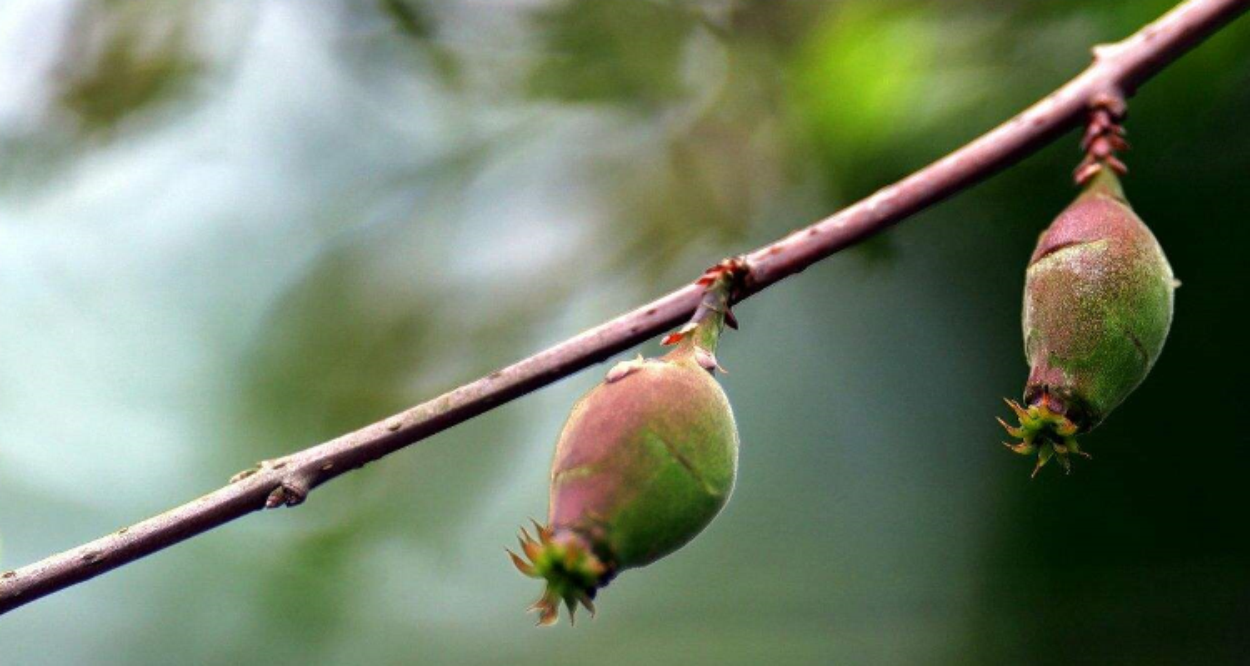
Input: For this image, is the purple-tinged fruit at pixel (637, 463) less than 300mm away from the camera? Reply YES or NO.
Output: YES
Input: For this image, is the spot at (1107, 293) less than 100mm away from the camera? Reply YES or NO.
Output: NO
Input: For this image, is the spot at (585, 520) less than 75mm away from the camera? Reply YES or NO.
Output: NO
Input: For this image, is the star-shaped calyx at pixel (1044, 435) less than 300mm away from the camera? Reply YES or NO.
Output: YES
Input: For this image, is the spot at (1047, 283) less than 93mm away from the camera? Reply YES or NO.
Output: NO
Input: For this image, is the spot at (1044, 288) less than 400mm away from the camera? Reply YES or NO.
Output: YES
